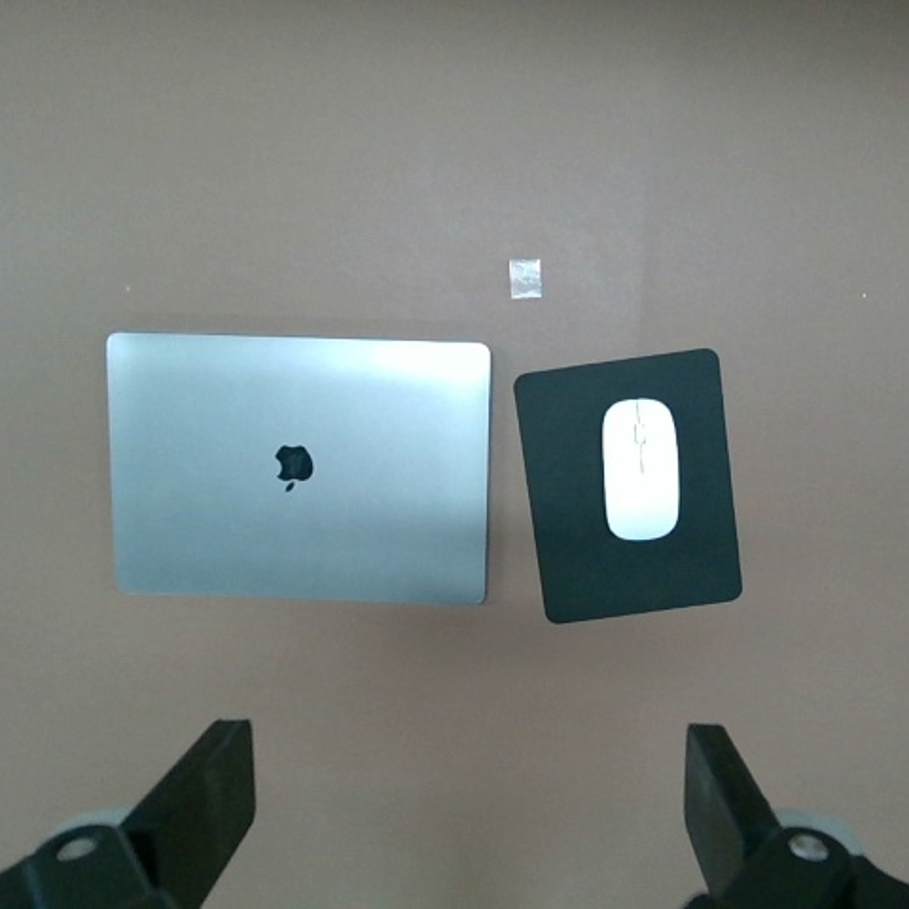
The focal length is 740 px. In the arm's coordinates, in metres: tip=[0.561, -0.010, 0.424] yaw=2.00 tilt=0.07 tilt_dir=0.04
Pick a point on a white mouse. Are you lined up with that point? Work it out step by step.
White mouse: at (639, 427)
Spot straight below the gripper: (518, 459)
Offset right in the image ≈ 0.096 m
Offset up in the image ≈ 0.025 m
Image right, in the arm's axes = (cos(yaw), sin(yaw)) = (cos(2.00), sin(2.00)) = (-0.416, 0.909)
Image up, in the arm's axes = (-sin(yaw), cos(yaw)) = (-0.909, -0.416)
Move = offset right · image right + offset up · image up = 0.096 · (-0.416, 0.909) + 0.025 · (-0.909, -0.416) = (-0.063, 0.077) m
Goal = tip + move = (0.561, -0.010) + (-0.063, 0.077) = (0.498, 0.067) m
Distance to move = √((-0.063)² + 0.077²) = 0.099 m
Lined up (within 0.02 m)? 0.099 ≥ 0.02, so no
